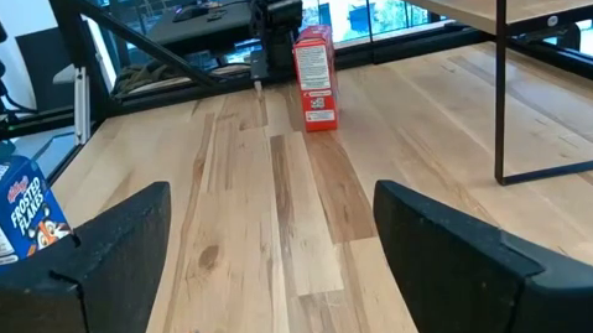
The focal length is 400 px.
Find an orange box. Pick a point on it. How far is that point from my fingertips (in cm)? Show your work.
Where the fingertips would meet: pixel (278, 196), depth ≈ 10.9 cm
Orange box: pixel (315, 69), depth ≈ 50.0 cm
Forward = object depth − fingertip depth = 50.0 − 10.9 = 39.1 cm
Right of the fingertips ≈ 8.3 cm
Down from the fingertips ≈ -9.0 cm
Straight-line distance = √(forward² + right² + down²) = √(39.1² + 8.3² + (-9.0)²) = 41.0 cm
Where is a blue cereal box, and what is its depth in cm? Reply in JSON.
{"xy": [4, 219], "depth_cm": 29.8}
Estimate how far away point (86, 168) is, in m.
0.600
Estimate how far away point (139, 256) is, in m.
0.082
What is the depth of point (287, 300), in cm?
30.2
